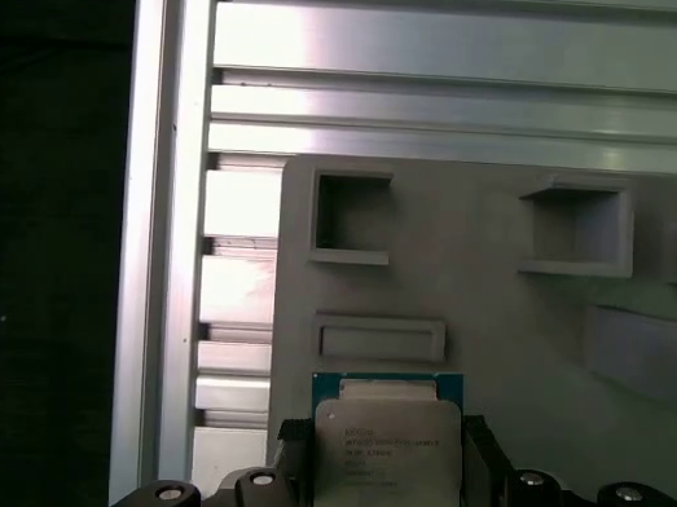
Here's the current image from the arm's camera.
Q: Would the spot at pixel (220, 424) be more than 400 millimetres from the camera in this shot?
1) No
2) Yes
A: 1
Q: So how far is the spot at pixel (250, 198) from the spot at pixel (220, 424)?
1) 163 millimetres
2) 248 millimetres
3) 107 millimetres
4) 70 millimetres
A: 3
Q: The spot at pixel (615, 114) and the spot at pixel (294, 428): which one is nearer to the camera?
1) the spot at pixel (615, 114)
2) the spot at pixel (294, 428)
A: 2
Q: Report the point-to-point distance between the spot at pixel (276, 188) and the spot at pixel (615, 114).
1) 75 millimetres
2) 165 millimetres
A: 2
Q: depth of the spot at pixel (509, 53)
1) 515 millimetres
2) 238 millimetres
3) 350 millimetres
4) 161 millimetres
A: 2
Q: Next, the distance between the spot at pixel (294, 428) and the spot at pixel (509, 53).
1) 119 millimetres
2) 194 millimetres
3) 511 millimetres
4) 315 millimetres
A: 2
Q: What distance separates the spot at pixel (514, 14) from the camera?
1) 239 millimetres
2) 135 millimetres
A: 1
